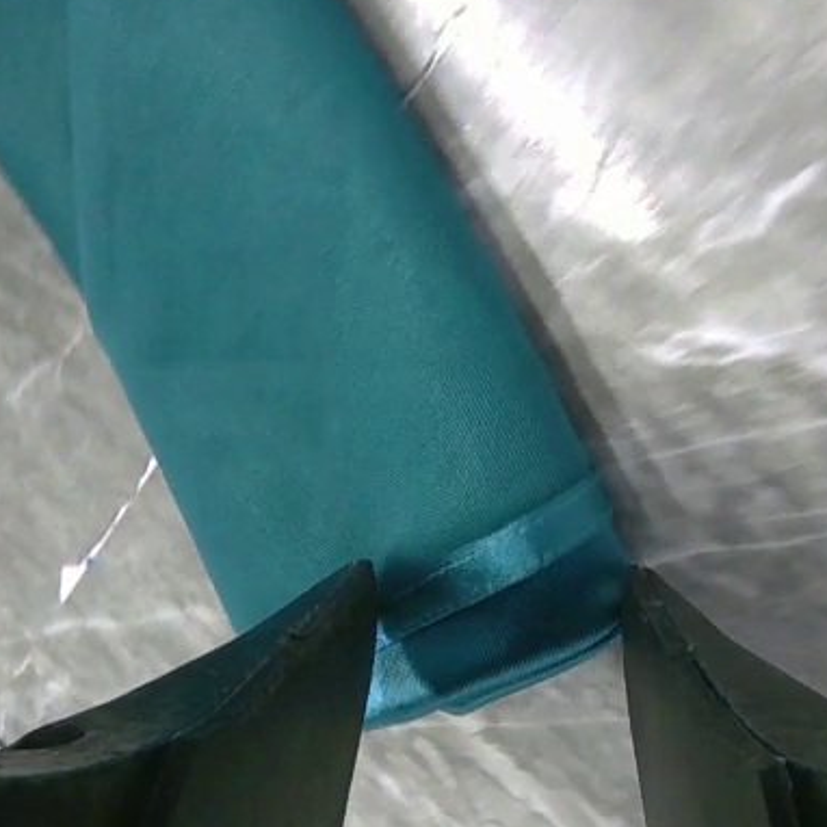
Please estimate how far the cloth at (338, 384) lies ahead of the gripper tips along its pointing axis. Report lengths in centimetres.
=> 3.2 cm forward.
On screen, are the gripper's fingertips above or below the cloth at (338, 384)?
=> The gripper's fingertips appear below the cloth at (338, 384) in the frame.
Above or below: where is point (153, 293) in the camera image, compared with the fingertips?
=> In the camera image, point (153, 293) is above the fingertips.
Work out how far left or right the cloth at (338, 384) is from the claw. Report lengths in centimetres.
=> Something like 2.9 cm left.
